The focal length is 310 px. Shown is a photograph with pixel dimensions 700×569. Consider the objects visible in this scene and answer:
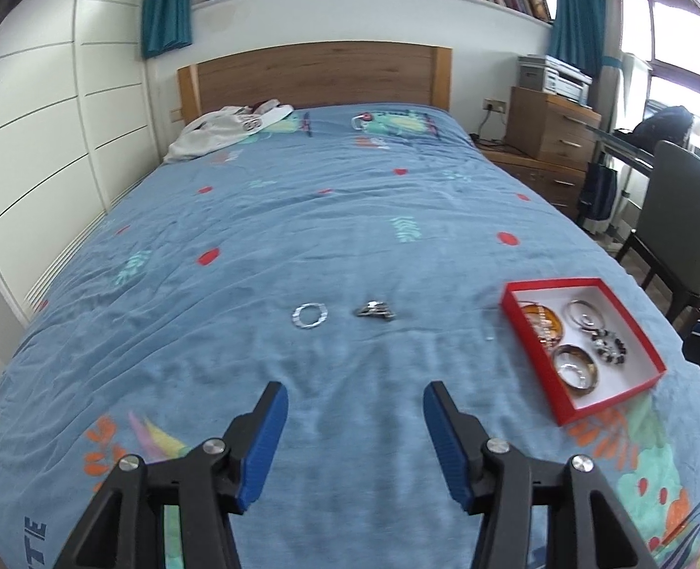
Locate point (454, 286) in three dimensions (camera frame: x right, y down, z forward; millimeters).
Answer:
(148, 1, 413)

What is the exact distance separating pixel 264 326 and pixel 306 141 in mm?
975

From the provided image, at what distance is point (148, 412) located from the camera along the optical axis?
0.861 feet

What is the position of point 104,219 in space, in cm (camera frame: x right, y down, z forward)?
(-82.1, -23.7, 75.5)

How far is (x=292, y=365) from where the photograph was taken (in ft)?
1.034

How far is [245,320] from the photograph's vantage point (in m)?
0.365

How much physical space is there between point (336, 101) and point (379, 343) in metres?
1.601

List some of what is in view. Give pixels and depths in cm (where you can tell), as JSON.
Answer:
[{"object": "wooden headboard", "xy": [311, 76], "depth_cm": 139.3}, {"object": "white garment", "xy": [222, 126], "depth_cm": 117.4}, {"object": "silvery ring-shaped bracelet", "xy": [309, 316]}]

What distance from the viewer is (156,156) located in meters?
1.570

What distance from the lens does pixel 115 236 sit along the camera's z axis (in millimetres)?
605

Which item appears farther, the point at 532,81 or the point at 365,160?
the point at 532,81

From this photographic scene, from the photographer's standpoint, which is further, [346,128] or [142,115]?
[142,115]

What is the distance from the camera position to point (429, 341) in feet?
1.104

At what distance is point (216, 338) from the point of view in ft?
1.124

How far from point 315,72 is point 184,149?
2.695 ft

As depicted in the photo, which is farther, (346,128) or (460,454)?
(346,128)

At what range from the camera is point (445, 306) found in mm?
381

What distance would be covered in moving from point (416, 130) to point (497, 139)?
920 mm
